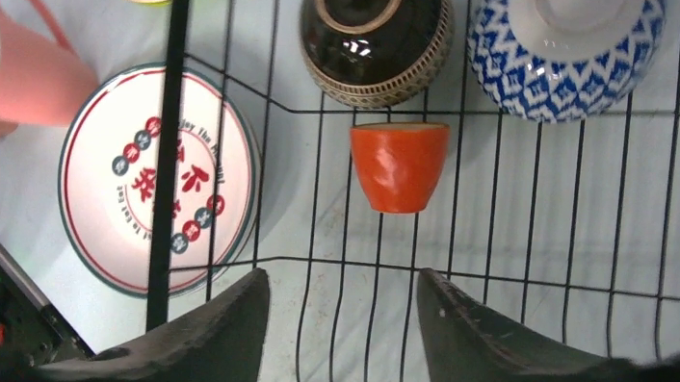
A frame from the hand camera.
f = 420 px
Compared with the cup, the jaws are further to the left in the image.
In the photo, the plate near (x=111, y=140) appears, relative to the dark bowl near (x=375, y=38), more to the left.
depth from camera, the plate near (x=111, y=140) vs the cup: farther
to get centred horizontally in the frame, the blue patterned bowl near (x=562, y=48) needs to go left.
